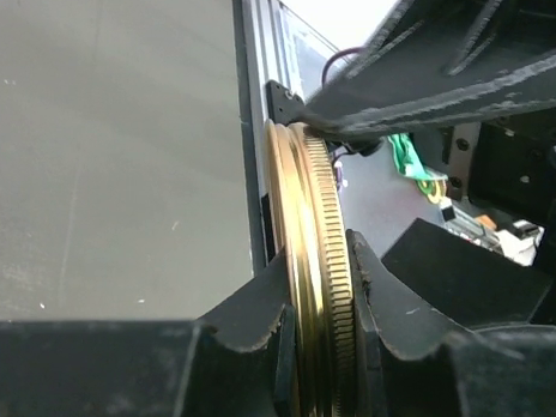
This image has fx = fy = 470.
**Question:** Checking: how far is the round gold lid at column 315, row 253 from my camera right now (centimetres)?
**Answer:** The round gold lid at column 315, row 253 sits about 9.3 centimetres away.

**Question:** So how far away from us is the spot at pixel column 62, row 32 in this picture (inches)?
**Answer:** It's roughly 16.4 inches from the lens.

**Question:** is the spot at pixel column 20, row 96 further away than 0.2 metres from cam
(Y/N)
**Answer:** Y

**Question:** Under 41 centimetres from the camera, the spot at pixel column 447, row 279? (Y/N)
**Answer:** Y

